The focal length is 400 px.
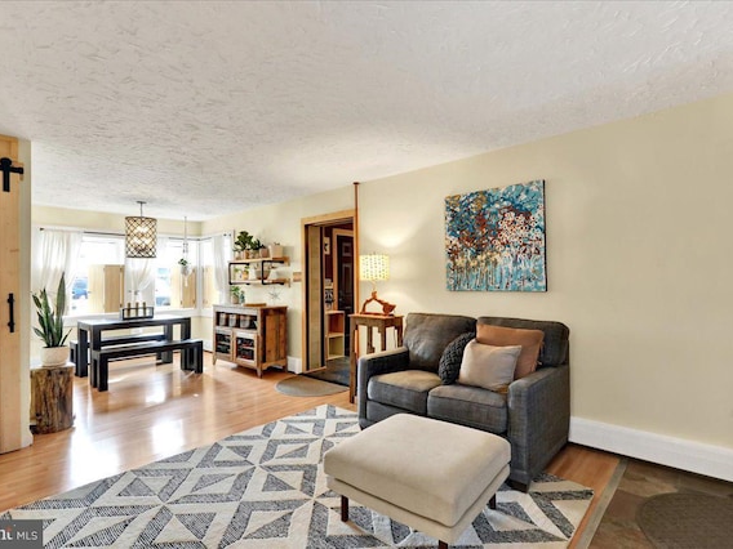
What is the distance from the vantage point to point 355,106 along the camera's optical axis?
2.58 m

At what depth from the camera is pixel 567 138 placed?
308 centimetres

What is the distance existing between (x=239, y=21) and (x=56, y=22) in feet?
2.55

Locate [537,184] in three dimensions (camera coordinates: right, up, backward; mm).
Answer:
(1367, 716, -3186)

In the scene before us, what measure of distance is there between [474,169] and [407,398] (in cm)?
210

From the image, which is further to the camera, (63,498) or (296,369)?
(296,369)

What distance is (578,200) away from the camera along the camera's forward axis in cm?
303

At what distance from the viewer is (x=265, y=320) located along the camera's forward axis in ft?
17.5

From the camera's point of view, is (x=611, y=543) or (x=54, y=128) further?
(x=54, y=128)

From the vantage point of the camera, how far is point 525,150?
3.29 m

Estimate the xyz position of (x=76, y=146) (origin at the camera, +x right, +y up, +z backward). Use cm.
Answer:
(-239, 106, -329)

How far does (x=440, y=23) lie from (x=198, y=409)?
3.79 m

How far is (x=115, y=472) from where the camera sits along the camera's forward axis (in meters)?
2.61

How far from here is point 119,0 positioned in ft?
5.12

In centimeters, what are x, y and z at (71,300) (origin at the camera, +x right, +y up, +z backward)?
(-440, -40, -594)

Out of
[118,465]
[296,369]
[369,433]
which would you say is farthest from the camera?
[296,369]

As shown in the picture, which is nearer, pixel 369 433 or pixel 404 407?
pixel 369 433

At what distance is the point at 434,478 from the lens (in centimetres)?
170

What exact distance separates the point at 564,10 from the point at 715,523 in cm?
257

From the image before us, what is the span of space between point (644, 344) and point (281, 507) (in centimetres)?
258

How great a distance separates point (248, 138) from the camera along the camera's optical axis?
10.3 feet

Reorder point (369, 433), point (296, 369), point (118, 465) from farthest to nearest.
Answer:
point (296, 369) → point (118, 465) → point (369, 433)

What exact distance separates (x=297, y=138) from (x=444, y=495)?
2.64 meters
